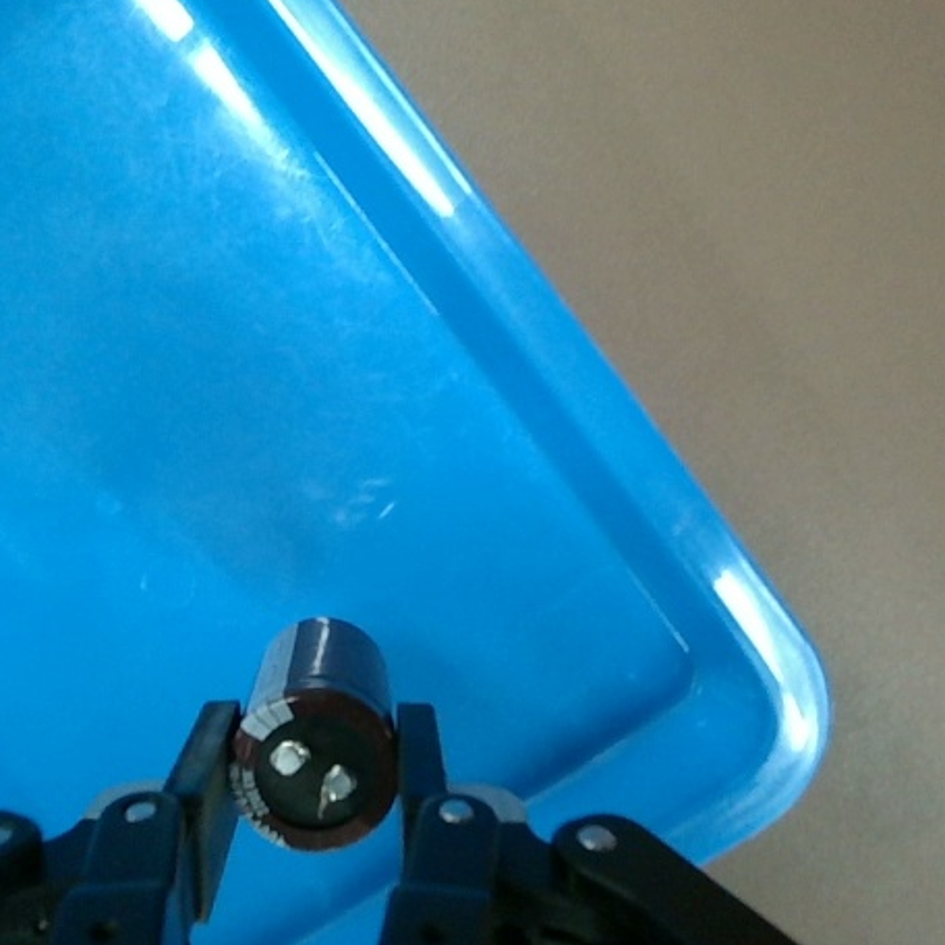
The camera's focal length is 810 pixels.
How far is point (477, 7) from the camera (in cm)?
20.3
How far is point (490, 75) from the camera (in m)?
0.206
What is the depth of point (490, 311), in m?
0.186
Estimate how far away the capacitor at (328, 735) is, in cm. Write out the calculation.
Real span ≈ 2.8 cm
Edge pixels: (235, 735), (396, 735)
Span in pixels = 396 − 235 = 161 px
Distance = focal length × real span / span in pixels = 810 × 2.8 / 161 = 14.1 cm
